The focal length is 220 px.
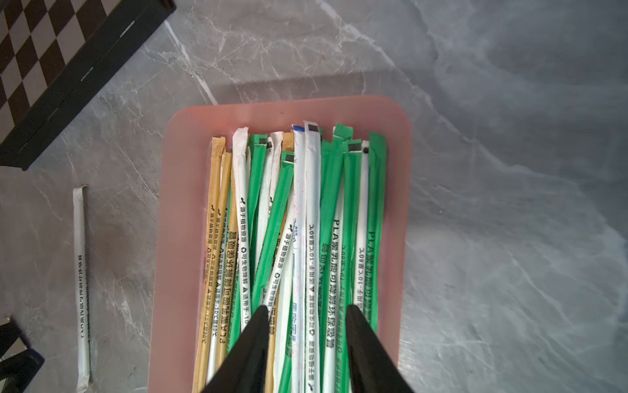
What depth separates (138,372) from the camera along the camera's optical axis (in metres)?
0.237

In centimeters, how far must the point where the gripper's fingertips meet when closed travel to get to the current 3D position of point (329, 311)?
8.1

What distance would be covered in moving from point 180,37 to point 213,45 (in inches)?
1.85

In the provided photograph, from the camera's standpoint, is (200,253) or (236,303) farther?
(200,253)

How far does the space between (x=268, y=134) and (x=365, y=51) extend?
10.0 centimetres

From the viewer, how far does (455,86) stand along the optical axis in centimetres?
15.5

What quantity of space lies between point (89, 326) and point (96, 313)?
21 millimetres

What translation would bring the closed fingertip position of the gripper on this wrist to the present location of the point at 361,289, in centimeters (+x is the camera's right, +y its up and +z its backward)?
(3.8, -1.4, -6.4)

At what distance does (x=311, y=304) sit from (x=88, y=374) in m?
0.306

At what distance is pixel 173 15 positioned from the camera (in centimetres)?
23.9

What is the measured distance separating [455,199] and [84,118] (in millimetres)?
419

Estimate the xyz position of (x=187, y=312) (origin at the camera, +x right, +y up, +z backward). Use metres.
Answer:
(-0.114, -0.105, -0.208)

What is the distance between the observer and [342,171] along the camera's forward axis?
0.168m

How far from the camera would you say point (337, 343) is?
0.168 meters

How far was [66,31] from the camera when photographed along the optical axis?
23.4 cm

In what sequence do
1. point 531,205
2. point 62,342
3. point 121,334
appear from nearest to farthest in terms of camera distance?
point 531,205 < point 121,334 < point 62,342

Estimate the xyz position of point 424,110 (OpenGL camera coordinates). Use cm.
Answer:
(8.5, 5.6, -16.1)

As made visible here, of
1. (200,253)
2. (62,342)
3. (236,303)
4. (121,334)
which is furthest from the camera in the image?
(62,342)

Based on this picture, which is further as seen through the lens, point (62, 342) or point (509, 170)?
point (62, 342)

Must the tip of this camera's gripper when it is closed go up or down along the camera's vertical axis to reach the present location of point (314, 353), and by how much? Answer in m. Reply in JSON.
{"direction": "down", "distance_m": 0.060}

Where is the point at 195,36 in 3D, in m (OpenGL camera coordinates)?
(-0.117, 0.151, -0.229)

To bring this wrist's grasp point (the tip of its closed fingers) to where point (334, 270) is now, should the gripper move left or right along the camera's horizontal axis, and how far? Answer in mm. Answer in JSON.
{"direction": "right", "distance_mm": 20}

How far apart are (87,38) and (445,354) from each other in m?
0.413

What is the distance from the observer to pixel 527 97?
0.468ft

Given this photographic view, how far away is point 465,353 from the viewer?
14.8cm

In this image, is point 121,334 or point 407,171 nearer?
point 407,171

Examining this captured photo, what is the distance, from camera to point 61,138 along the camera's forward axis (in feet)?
0.960
